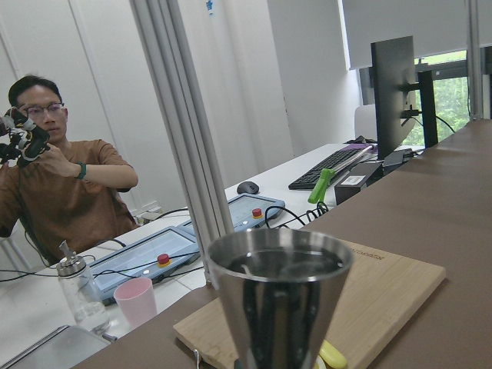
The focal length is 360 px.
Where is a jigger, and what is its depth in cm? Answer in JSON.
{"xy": [278, 300], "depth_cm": 9.4}
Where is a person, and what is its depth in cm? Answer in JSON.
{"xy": [61, 193], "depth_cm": 138.9}
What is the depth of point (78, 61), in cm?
219.4
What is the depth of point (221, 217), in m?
0.585
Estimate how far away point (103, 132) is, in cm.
232.6
